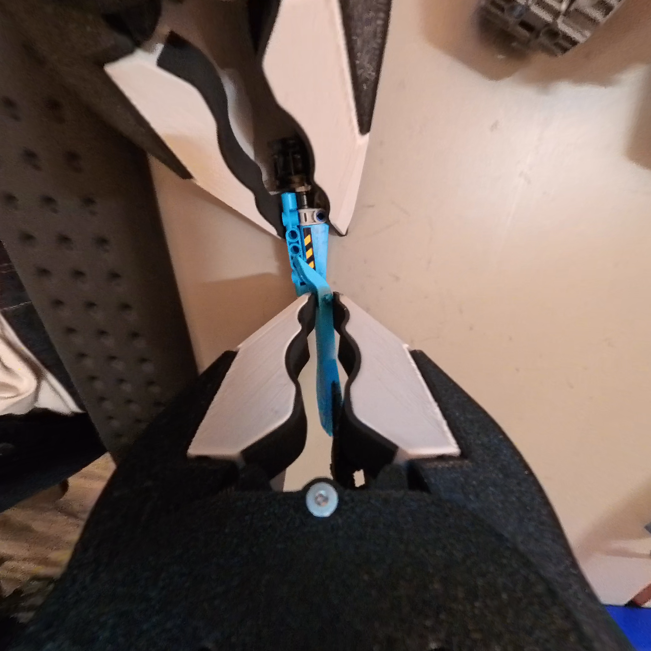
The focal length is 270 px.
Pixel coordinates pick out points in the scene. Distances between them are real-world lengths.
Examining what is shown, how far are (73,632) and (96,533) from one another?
0.015 meters

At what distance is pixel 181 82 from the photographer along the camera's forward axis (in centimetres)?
8.3

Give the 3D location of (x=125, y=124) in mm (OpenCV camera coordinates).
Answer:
(-69, -70, 95)

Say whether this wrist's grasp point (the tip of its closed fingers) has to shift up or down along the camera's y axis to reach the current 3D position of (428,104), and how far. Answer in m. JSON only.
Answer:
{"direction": "up", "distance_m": 0.096}

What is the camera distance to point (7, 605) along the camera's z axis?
2332mm

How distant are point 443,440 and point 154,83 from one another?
0.131 meters

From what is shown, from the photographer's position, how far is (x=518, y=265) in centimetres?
16.9

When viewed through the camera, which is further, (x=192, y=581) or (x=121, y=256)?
(x=121, y=256)

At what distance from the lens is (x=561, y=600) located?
0.139 feet

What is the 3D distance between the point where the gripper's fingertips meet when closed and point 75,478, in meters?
2.279

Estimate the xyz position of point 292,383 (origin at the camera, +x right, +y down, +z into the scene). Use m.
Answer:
(-0.010, 0.017, 0.081)

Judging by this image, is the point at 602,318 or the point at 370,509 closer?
the point at 370,509

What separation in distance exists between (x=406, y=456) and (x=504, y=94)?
0.173 m

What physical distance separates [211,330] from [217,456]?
161 millimetres

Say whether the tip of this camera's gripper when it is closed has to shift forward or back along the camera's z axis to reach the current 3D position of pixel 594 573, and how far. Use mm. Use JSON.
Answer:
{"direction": "forward", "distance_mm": 169}

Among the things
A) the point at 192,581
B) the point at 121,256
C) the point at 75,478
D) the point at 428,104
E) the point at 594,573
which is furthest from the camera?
the point at 75,478

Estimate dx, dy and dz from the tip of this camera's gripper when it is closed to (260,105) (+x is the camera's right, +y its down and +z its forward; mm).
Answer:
(-33, -100, -9)

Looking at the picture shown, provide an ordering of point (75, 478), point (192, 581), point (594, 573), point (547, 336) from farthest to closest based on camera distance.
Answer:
point (75, 478) → point (594, 573) → point (547, 336) → point (192, 581)

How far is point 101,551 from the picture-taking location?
0.048 metres

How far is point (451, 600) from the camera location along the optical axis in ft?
0.132

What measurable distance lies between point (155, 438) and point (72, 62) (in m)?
0.109

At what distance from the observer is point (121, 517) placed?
0.052 meters

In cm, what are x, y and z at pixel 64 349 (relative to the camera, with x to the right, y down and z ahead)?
(-19.5, 1.8, 20.3)

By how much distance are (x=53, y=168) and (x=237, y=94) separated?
0.107m

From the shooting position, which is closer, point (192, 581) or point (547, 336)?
point (192, 581)

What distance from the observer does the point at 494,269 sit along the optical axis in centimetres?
17.1

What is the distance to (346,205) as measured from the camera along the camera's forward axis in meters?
0.132
